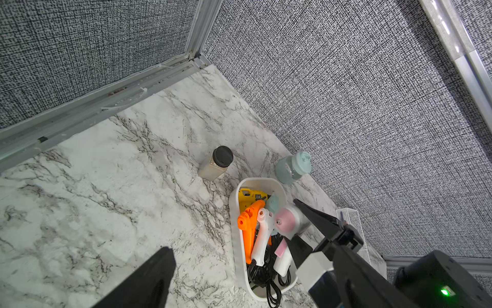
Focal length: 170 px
- Would the pale teal bottle at (291, 168) need a longer hook than the pink nozzle to pull it in to the camera?
= yes
- If the pink nozzle and the pale teal bottle at (291, 168) were lined up directly in front of the lens without changing how far each is from it, which would be at least partly hidden, the pink nozzle or the pale teal bottle at (291, 168)?
= the pale teal bottle
